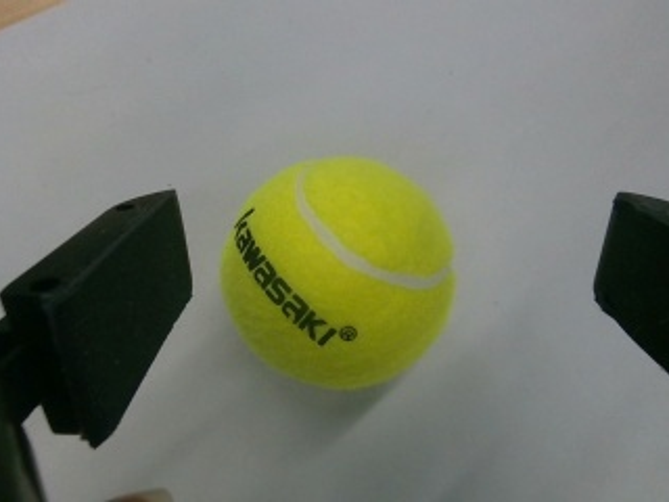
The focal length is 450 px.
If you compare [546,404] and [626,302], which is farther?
[546,404]

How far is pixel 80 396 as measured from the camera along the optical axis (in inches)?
2.61

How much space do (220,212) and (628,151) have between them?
175 mm

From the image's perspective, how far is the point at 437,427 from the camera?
155mm

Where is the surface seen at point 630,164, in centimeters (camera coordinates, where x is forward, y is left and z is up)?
(18.9, -13.0, 3.8)

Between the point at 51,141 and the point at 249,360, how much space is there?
107mm

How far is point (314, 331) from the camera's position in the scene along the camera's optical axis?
10.6 cm

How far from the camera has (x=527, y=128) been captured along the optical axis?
0.618ft

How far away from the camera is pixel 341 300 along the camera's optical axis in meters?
0.10

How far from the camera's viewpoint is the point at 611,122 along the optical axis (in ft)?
0.64

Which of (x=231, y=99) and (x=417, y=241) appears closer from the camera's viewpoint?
(x=417, y=241)

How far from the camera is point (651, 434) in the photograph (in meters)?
0.16

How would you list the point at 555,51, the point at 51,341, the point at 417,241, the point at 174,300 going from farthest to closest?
1. the point at 555,51
2. the point at 417,241
3. the point at 174,300
4. the point at 51,341

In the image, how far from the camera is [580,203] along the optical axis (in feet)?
0.60

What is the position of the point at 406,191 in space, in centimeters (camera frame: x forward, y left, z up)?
(11.9, -1.9, 1.6)

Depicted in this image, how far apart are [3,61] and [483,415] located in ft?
0.72

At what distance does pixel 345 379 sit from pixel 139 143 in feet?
0.39

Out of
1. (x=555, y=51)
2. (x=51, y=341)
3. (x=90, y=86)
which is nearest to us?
(x=51, y=341)

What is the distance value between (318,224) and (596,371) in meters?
0.13

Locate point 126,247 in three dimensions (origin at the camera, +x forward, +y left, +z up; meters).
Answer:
(0.075, 0.034, 0.001)

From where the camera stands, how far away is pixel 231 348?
15.6cm

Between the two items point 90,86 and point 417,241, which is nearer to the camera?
point 417,241

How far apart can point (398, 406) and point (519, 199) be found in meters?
0.10
